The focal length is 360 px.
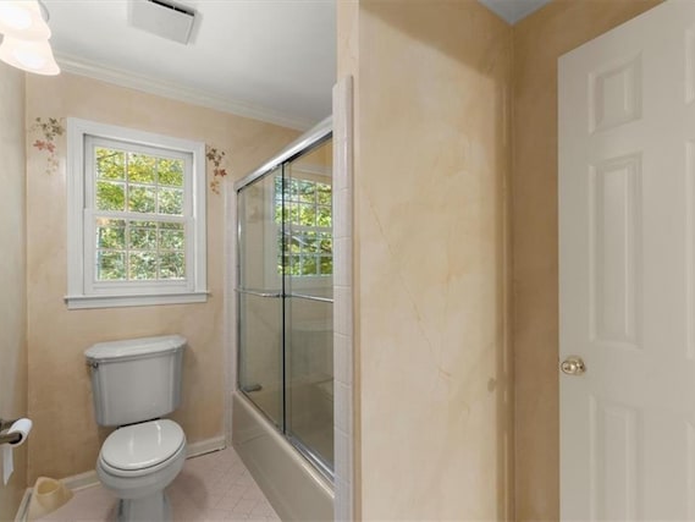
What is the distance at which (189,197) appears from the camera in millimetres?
2296

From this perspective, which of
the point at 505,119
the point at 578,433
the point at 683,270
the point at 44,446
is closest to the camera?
the point at 683,270

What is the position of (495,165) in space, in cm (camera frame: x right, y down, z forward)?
(56, -36, 137)

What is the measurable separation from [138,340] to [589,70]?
7.82 ft

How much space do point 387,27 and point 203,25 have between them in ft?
3.37

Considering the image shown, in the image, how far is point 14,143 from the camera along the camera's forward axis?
159 cm

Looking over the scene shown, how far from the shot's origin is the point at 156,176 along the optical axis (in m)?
2.20

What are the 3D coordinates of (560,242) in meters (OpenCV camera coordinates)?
(0.73, -0.06, 1.23)

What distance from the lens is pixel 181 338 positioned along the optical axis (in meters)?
2.14

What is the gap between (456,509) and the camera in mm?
1221

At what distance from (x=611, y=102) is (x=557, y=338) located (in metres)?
0.79

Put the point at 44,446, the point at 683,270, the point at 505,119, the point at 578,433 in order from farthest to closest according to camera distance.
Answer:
the point at 44,446 > the point at 505,119 > the point at 578,433 > the point at 683,270

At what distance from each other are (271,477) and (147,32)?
2208 millimetres

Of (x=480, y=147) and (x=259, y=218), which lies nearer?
(x=480, y=147)

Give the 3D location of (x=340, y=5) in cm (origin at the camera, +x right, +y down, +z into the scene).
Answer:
(-2, -75, 107)

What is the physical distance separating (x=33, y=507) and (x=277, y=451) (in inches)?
45.9

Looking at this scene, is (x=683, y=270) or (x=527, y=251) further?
(x=527, y=251)

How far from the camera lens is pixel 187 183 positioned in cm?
229

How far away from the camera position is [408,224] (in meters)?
1.10

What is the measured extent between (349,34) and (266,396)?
183 centimetres

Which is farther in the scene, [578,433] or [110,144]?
[110,144]

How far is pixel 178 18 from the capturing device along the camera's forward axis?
1564 mm

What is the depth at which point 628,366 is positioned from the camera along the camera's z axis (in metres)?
1.07
